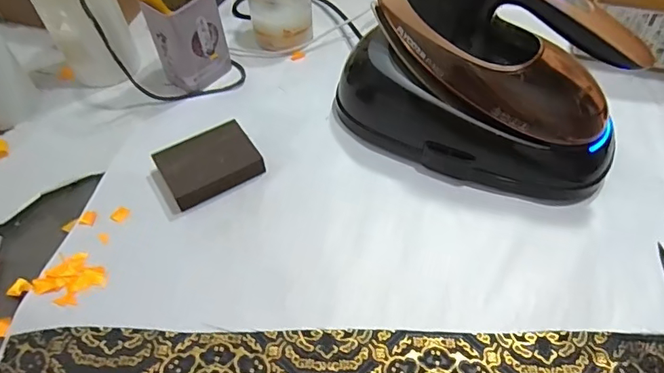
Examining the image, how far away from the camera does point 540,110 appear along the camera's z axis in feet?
1.508

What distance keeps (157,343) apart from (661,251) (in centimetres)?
46.2

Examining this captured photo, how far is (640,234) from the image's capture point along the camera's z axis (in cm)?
47.1

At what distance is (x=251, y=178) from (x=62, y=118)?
0.254 metres

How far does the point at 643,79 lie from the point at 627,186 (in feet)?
0.588

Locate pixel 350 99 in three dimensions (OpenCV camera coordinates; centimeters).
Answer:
(2.2, -10.0, 55.3)

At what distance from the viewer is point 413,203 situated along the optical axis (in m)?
0.511

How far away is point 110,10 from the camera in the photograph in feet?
1.893

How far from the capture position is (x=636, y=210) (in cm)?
48.7

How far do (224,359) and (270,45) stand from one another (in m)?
0.509

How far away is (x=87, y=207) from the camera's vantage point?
51.6 centimetres

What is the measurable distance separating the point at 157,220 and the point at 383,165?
0.244 m

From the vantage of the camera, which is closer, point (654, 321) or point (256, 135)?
point (654, 321)

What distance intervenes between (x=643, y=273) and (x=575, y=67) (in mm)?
211

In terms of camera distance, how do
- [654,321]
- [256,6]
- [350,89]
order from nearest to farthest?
[654,321] < [350,89] < [256,6]

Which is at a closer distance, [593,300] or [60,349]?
[60,349]

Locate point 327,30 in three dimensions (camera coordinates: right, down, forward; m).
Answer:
(-0.005, -0.218, 0.673)

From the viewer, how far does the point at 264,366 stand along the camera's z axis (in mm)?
211

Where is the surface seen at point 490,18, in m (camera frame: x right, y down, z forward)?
(0.147, -0.156, 0.442)

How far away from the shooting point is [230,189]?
0.518 metres

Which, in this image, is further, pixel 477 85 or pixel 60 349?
pixel 477 85

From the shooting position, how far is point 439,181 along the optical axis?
0.524 meters

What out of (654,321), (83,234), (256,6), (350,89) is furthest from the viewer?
(256,6)
